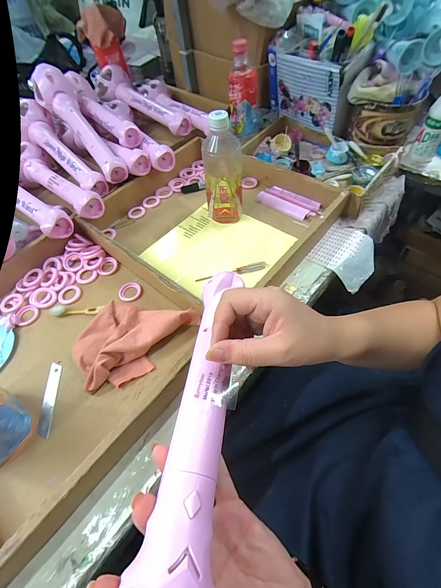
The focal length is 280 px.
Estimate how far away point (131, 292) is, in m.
0.47
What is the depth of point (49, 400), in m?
0.39
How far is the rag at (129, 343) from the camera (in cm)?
41.3
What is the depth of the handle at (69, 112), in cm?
59.7
